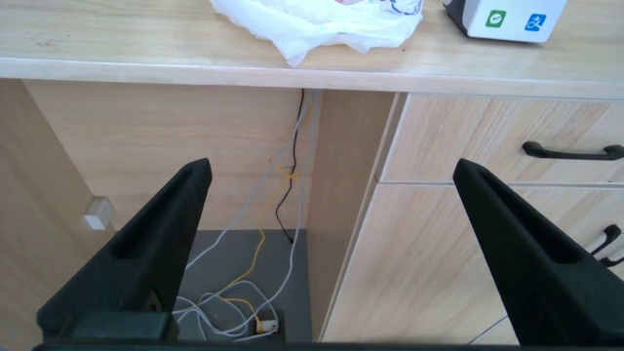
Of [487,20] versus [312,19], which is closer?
[312,19]

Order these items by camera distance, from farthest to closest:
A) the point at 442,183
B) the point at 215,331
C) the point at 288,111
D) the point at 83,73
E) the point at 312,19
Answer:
the point at 215,331 > the point at 288,111 > the point at 442,183 > the point at 83,73 > the point at 312,19

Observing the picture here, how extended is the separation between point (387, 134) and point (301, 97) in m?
0.503

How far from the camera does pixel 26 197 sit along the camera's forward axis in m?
0.799

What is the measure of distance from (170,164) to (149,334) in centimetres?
102.4

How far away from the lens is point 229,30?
13.77 inches

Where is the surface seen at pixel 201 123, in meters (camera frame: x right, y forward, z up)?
(-0.296, 0.892, 0.163)

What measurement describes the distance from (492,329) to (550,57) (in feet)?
2.464

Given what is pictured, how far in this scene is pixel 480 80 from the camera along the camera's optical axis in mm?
316

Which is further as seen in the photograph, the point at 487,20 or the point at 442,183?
the point at 442,183

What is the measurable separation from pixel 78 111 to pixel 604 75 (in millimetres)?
1056

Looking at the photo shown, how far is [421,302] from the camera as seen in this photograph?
27.30 inches

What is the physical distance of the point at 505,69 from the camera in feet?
1.070

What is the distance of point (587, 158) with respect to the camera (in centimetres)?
38.6

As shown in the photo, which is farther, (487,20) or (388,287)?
(388,287)

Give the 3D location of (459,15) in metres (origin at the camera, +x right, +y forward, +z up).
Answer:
(0.177, 0.370, 0.195)

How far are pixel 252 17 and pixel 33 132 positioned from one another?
84.1 centimetres

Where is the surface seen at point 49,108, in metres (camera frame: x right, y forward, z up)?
(-0.675, 0.837, 0.192)

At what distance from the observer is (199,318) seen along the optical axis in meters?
1.042

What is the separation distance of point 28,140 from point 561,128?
1086 millimetres

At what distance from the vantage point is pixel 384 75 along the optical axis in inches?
12.43

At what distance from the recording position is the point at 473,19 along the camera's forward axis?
34.6 cm

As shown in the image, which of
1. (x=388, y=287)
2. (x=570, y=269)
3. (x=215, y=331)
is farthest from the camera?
(x=215, y=331)
